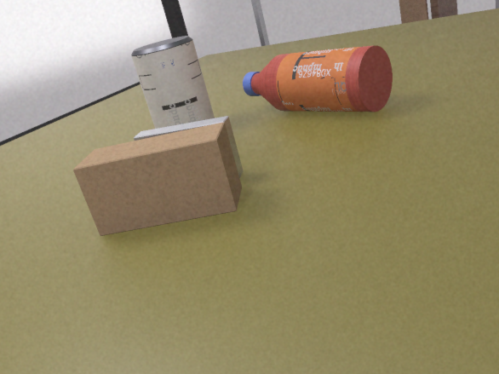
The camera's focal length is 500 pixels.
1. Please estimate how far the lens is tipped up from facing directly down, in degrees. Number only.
68
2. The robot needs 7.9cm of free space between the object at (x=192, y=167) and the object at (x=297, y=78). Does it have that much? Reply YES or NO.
YES.
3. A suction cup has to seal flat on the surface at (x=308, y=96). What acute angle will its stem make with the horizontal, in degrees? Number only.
13
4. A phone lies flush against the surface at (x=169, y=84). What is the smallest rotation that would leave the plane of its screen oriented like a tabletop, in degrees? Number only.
90
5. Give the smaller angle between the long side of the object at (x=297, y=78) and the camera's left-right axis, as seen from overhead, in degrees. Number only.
43
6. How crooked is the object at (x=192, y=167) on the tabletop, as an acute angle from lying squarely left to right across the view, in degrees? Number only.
5
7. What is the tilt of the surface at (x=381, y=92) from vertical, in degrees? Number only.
0
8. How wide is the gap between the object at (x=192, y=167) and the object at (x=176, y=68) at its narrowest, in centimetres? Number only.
17.6
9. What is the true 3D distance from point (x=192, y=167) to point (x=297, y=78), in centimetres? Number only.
22.0
